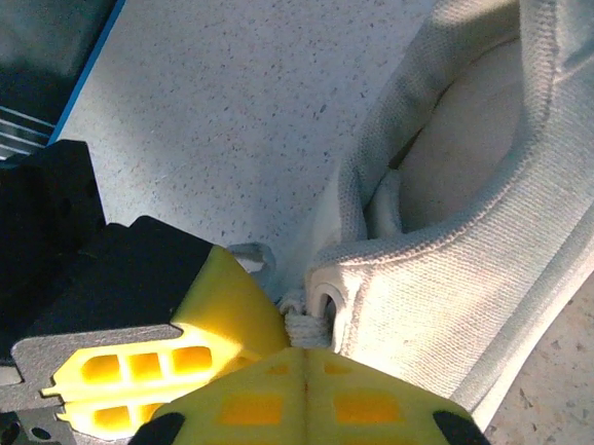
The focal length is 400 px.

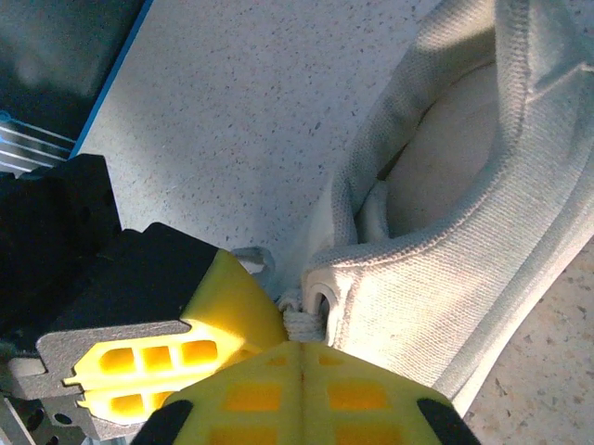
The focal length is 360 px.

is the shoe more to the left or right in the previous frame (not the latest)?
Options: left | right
right
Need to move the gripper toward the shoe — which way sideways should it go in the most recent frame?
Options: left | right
right
